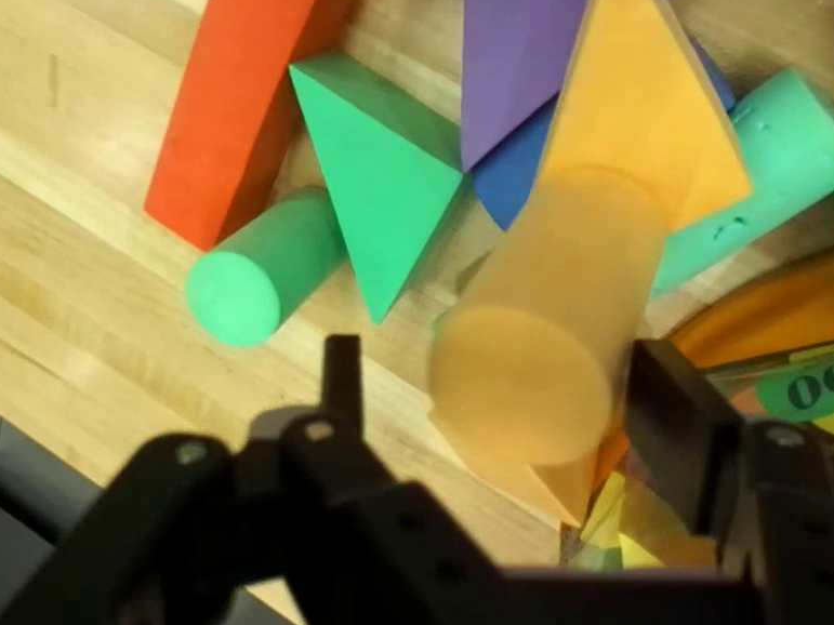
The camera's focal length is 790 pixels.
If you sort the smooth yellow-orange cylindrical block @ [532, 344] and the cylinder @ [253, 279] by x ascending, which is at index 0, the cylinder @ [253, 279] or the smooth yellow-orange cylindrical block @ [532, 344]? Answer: The cylinder.
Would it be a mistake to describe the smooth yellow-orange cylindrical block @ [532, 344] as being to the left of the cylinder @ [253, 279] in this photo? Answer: Yes.
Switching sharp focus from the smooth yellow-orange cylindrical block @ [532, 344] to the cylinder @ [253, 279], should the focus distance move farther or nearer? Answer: Farther.
